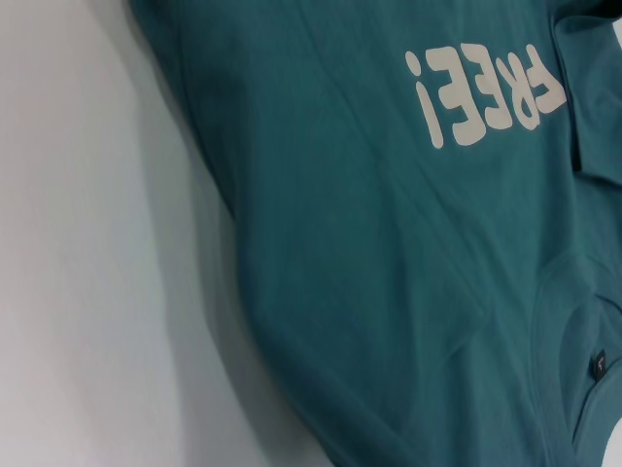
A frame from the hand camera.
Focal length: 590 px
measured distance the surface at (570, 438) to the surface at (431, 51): 0.213 m
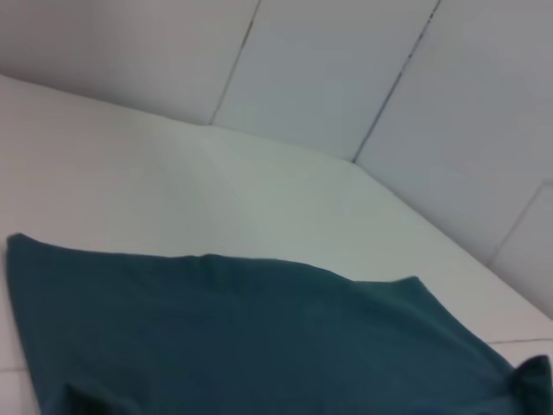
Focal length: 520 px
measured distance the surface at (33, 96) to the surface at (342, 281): 0.514 m
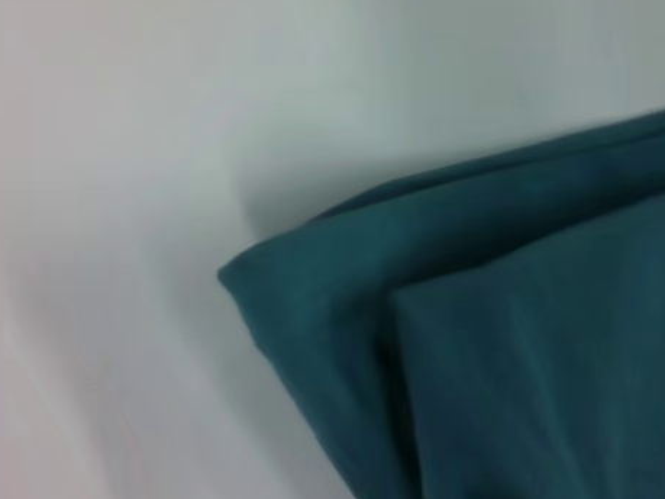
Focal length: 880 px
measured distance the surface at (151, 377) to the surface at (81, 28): 0.086 m
